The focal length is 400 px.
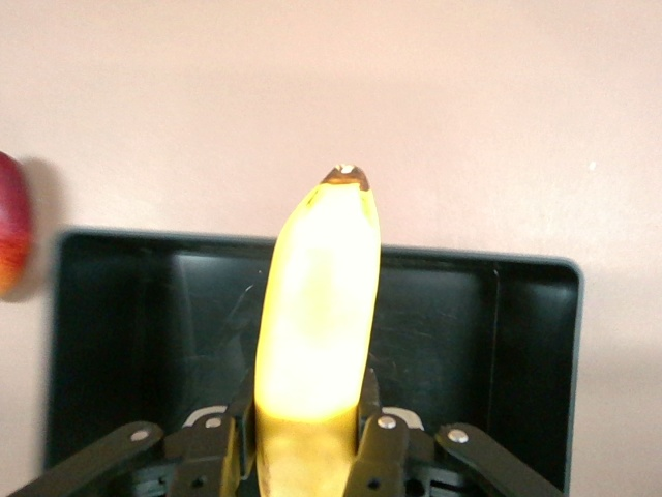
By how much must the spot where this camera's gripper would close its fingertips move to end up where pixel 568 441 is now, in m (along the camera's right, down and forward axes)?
(0.152, 0.052, 0.077)

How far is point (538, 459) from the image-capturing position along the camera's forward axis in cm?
26.7

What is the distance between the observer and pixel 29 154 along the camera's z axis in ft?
1.099

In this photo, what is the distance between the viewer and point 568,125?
332 mm

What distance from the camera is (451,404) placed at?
33.4 centimetres

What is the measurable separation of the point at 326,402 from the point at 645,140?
1.180 ft

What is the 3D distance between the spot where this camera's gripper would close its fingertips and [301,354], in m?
0.044

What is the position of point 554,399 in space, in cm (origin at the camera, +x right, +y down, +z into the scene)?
(14.2, 9.4, 25.5)

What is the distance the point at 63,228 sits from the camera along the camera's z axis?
336 mm

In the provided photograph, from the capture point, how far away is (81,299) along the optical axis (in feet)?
0.838

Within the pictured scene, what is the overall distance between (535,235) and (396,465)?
0.961 ft

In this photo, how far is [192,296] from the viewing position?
334mm

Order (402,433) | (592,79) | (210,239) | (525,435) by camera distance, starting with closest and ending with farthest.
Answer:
(402,433), (210,239), (525,435), (592,79)

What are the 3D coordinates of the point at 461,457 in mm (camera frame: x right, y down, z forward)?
(32, 52, 101)

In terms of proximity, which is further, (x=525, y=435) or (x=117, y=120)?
(x=117, y=120)

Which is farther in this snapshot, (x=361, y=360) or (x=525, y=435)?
(x=525, y=435)

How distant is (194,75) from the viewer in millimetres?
334

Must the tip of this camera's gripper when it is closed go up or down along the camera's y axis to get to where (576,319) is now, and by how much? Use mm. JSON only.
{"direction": "up", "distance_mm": 21}

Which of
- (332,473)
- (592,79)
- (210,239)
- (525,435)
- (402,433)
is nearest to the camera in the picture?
(402,433)

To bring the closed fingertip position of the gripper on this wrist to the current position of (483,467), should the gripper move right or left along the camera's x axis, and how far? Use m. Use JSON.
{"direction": "right", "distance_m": 0.046}

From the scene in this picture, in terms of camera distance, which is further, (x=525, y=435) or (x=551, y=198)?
(x=551, y=198)

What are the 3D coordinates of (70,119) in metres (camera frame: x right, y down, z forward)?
(-0.222, -0.112, 0.335)

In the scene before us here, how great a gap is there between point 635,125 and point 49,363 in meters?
0.464

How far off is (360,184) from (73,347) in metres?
0.225

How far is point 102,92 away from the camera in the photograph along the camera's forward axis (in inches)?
13.16

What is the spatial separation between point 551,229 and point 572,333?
11.6 centimetres

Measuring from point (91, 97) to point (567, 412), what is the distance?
0.425 metres
